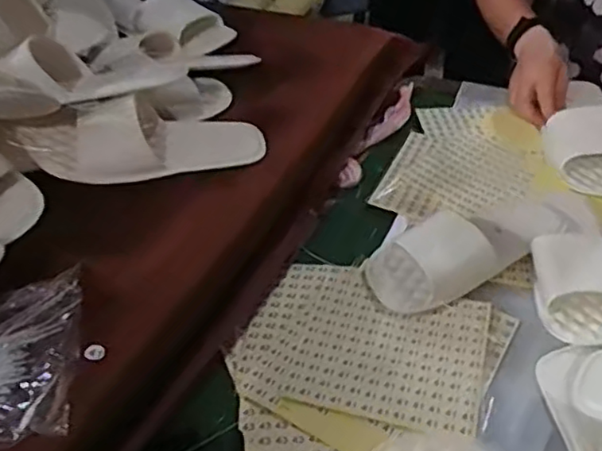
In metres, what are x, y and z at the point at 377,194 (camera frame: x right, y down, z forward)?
(0.092, -0.038, 0.756)

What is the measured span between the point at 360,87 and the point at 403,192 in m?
0.147

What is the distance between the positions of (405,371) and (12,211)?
384mm

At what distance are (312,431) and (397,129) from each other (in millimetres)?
465

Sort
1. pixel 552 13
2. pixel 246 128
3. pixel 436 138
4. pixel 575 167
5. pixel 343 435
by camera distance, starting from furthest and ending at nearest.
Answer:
pixel 552 13, pixel 436 138, pixel 575 167, pixel 246 128, pixel 343 435

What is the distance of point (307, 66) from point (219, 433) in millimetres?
490

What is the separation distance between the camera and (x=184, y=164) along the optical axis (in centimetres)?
62.9

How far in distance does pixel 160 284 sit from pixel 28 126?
23.6 cm

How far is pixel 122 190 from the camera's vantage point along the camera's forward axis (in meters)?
0.636

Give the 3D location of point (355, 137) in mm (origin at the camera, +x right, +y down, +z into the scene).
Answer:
(69, -110, 784)

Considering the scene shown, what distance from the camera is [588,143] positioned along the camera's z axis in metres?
0.779

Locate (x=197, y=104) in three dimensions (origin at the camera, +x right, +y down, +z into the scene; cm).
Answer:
(-11.2, -13.1, 68.5)

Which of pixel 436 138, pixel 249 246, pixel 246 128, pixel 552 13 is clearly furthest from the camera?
pixel 552 13

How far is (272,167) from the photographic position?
2.182ft

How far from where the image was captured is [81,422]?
0.441 meters

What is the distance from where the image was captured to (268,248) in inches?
24.38

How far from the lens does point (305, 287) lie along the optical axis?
653 millimetres

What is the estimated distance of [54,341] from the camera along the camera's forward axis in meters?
0.457

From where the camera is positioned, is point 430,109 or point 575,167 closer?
point 575,167

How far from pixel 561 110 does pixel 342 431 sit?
53.9 cm

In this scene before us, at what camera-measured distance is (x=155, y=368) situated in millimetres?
501

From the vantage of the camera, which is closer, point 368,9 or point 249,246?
point 249,246
